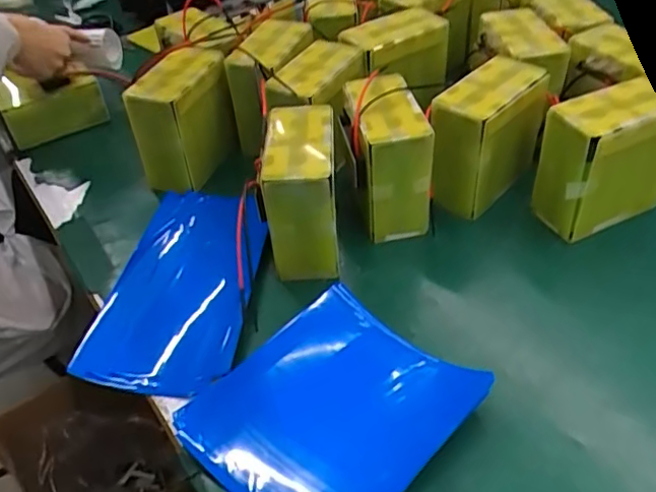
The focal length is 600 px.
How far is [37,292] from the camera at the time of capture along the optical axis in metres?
0.941

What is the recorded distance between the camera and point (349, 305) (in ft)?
1.887

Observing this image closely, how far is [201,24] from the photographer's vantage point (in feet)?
2.787

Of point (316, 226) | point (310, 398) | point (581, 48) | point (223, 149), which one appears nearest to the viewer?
point (310, 398)

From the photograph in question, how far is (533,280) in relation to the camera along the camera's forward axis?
67.5cm

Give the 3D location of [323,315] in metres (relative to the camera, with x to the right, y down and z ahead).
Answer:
(-0.004, 0.065, 0.563)

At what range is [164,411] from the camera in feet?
1.883

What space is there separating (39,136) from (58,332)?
338 mm

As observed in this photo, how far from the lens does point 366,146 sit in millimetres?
651

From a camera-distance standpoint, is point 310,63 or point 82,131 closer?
point 310,63

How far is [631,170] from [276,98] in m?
0.418

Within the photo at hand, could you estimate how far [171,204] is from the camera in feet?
2.536

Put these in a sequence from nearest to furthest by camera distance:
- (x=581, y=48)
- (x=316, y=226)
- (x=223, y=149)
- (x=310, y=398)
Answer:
(x=310, y=398) → (x=316, y=226) → (x=581, y=48) → (x=223, y=149)

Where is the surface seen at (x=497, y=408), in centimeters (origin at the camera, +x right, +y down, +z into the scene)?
(15.5, 14.8, 54.8)

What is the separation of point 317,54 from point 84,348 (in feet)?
1.530

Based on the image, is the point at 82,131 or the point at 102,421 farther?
the point at 102,421

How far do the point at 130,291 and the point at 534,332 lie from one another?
45.4 centimetres

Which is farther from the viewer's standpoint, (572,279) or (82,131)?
(82,131)

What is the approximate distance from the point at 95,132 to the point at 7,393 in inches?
31.25

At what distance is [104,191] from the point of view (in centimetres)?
88.8

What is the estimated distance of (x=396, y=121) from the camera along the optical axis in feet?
2.181

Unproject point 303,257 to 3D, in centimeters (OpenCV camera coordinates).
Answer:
(-2.7, 1.3, 65.7)

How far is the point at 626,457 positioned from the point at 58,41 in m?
0.857
